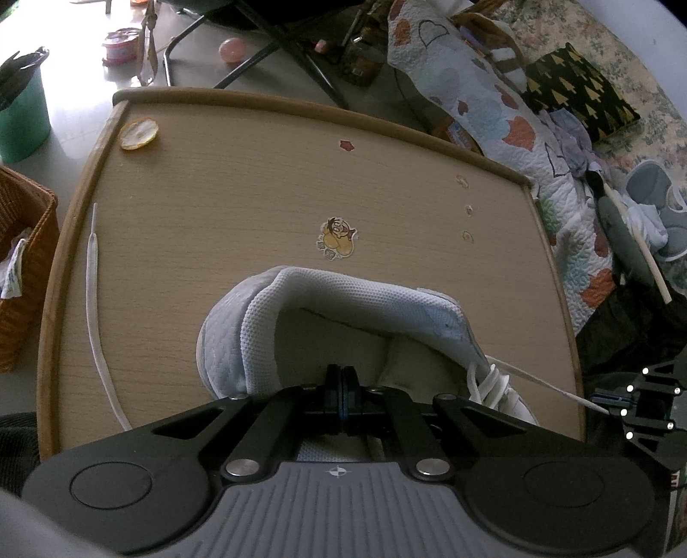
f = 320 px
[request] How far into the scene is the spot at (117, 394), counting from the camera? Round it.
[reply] 14 cm
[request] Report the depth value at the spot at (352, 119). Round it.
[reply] 28 cm
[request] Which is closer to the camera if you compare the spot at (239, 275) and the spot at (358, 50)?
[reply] the spot at (239, 275)
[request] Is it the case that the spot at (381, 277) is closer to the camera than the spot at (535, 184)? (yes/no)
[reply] yes
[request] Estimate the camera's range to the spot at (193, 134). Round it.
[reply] 22 cm
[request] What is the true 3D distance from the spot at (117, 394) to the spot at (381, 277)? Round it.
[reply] 19 cm
